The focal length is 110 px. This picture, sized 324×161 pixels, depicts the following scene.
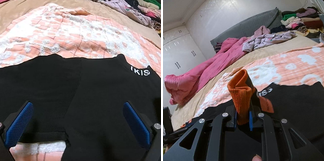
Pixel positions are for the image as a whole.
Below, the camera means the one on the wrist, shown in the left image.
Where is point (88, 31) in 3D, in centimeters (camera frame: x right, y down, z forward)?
(2.8, -16.9, 35.4)

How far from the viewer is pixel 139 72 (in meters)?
0.29

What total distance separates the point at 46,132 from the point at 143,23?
1.04 meters

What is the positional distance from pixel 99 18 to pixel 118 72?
342 millimetres

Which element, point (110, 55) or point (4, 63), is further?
point (110, 55)

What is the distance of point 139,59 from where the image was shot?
1.199 feet

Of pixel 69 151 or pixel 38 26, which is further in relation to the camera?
pixel 38 26

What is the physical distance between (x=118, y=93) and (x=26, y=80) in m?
0.18

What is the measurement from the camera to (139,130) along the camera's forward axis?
0.07 meters

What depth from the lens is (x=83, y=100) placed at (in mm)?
187

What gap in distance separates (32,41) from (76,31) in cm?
16.0

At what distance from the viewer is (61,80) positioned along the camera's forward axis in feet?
0.62

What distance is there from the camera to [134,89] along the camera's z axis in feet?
0.81

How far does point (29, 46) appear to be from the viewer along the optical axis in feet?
0.71

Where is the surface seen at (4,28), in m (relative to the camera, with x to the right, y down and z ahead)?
(-0.234, -0.156, 0.252)

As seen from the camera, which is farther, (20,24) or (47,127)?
(20,24)

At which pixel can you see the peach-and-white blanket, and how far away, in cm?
(59, 35), 29.4 cm

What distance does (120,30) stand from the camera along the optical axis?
0.45 metres
